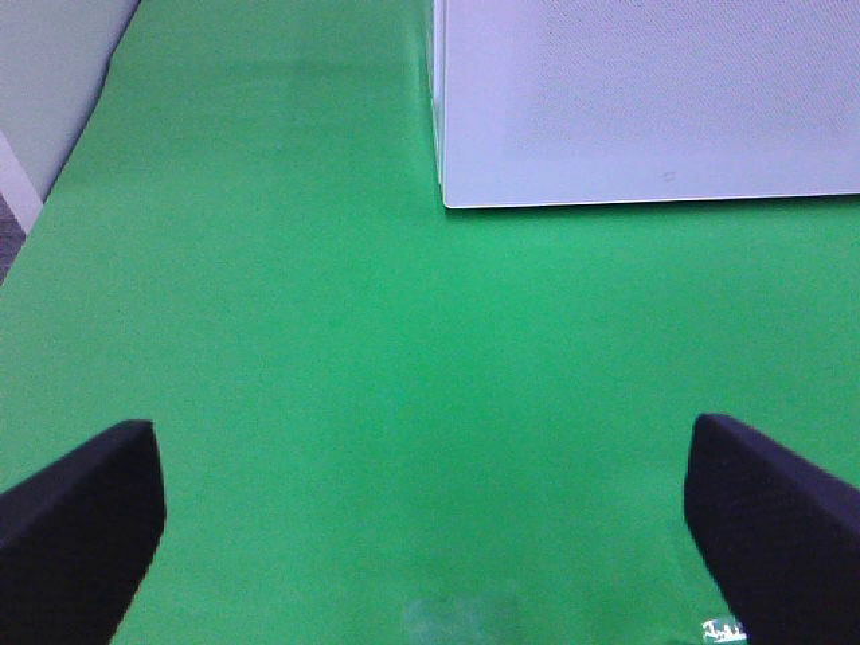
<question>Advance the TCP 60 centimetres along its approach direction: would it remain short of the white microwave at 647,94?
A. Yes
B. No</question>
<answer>B</answer>
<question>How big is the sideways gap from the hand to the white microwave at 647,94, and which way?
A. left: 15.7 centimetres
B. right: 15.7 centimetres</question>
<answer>B</answer>
